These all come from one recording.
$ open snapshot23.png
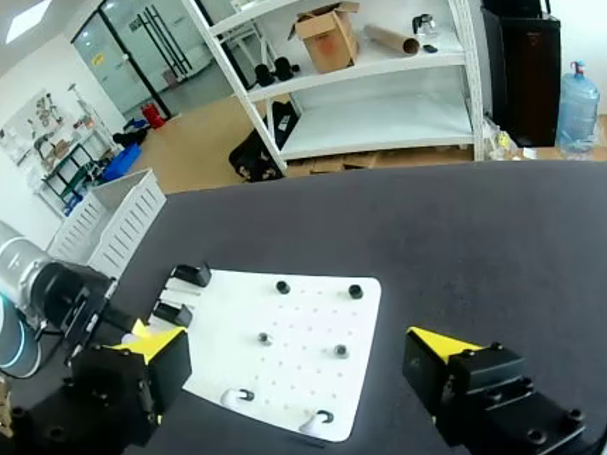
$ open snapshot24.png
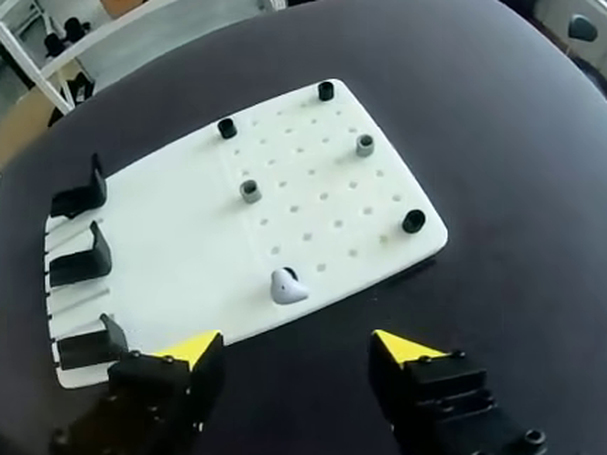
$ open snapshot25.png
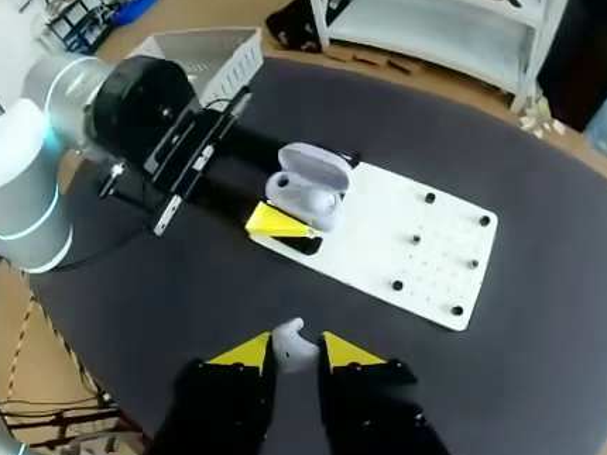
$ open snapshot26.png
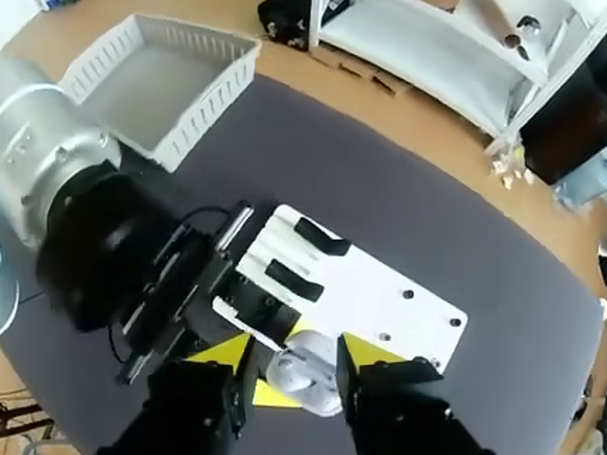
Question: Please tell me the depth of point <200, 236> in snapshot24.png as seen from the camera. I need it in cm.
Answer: 18.3 cm

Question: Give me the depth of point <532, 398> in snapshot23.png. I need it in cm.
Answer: 4.9 cm

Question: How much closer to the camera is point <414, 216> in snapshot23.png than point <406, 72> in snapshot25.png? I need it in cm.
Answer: 104.3 cm

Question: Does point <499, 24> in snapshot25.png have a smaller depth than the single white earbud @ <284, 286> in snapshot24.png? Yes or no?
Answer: No

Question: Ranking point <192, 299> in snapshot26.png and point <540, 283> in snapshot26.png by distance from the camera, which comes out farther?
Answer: Point <540, 283> in snapshot26.png

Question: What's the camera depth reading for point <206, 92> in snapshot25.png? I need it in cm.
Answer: 41.1 cm

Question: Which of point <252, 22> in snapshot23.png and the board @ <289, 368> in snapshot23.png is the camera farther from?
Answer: Point <252, 22> in snapshot23.png

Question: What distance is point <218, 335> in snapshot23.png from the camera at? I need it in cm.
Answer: 31.2 cm

